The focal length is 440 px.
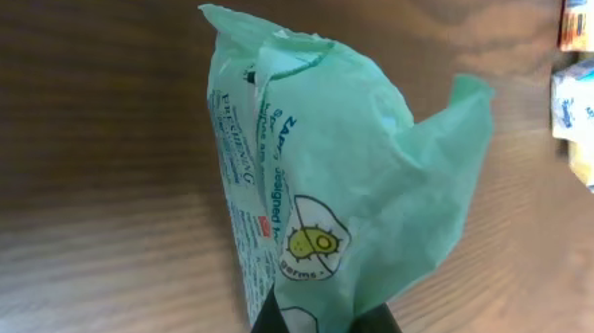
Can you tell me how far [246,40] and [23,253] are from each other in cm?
6.6

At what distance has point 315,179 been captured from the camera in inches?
2.76

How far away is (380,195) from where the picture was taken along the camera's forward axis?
0.070 m

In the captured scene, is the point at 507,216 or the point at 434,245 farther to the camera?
the point at 507,216

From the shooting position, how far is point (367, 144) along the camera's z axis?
7.0 cm

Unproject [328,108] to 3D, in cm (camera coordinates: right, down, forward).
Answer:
(0.5, -1.0, 7.2)

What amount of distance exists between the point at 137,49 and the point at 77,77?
0.015 metres

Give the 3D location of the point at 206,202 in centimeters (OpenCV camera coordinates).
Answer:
(-2.6, 1.0, 12.6)

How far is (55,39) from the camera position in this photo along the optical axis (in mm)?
91

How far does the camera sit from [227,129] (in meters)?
0.099

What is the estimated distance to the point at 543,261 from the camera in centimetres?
40.0

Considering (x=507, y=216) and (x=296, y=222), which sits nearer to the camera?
(x=296, y=222)

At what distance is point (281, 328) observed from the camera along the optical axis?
2.76 inches

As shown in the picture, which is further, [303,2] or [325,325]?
[303,2]

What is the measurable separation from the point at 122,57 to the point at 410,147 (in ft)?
0.227

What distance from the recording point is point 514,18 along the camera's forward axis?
24.8 cm

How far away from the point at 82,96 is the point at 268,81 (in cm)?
4.8

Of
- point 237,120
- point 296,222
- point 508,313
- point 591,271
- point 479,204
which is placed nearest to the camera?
point 296,222

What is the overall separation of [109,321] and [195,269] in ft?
0.084

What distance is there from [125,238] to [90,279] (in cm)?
1.2

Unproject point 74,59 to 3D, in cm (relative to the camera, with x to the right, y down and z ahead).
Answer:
(-4.8, -2.3, 9.4)

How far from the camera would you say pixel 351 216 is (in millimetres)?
69

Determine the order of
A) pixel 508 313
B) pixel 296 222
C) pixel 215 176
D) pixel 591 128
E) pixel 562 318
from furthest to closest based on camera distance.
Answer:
pixel 562 318, pixel 508 313, pixel 591 128, pixel 215 176, pixel 296 222
